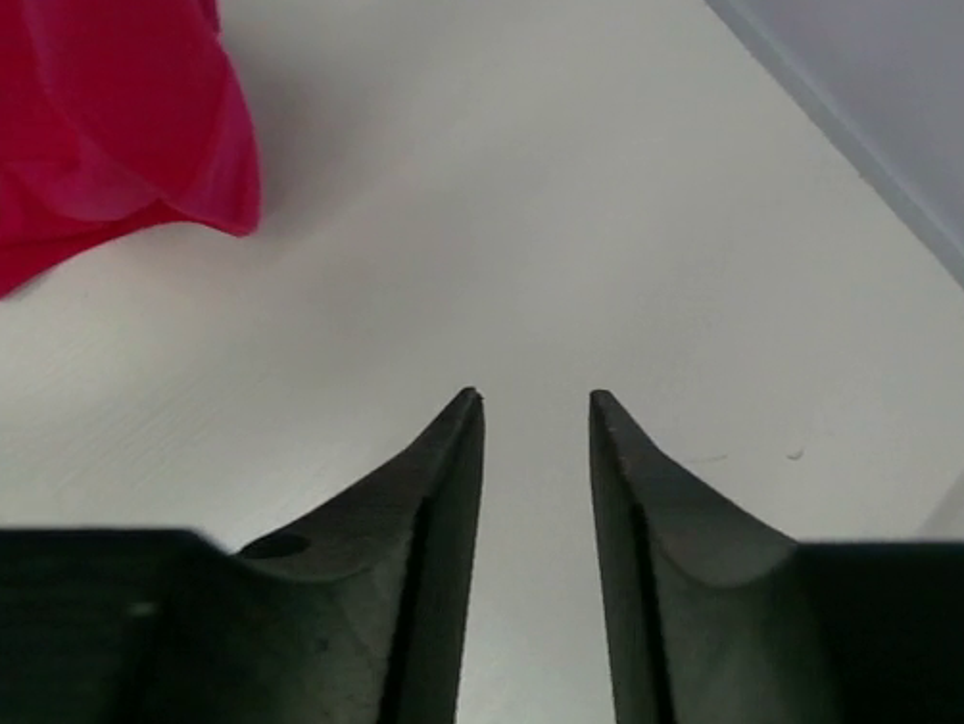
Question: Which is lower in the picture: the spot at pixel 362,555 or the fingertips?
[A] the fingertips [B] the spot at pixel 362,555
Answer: B

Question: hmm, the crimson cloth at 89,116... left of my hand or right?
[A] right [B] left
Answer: B

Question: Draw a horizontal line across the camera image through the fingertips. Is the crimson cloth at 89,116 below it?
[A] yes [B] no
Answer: B

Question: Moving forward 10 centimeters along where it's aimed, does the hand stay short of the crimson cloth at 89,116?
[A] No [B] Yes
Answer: B

